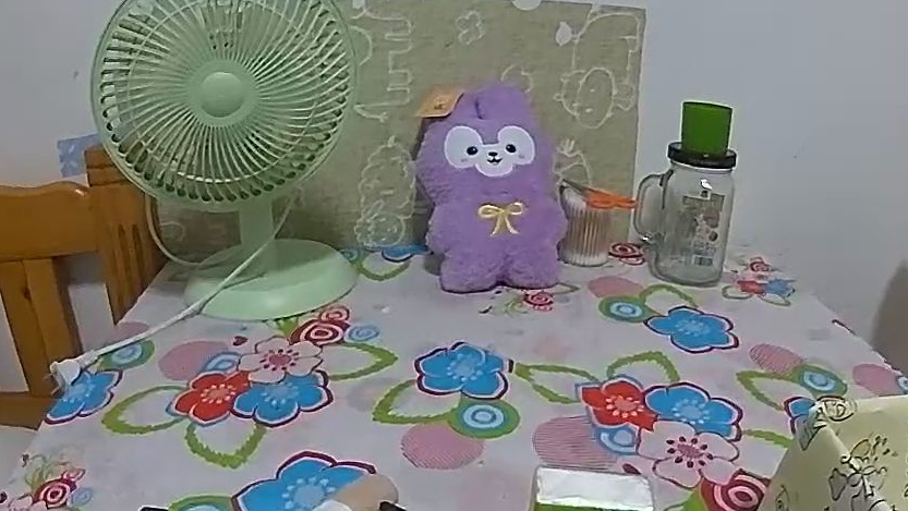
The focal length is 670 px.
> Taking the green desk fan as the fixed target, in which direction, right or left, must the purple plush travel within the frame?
left
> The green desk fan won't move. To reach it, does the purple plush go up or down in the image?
up
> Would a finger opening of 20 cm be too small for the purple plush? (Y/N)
N
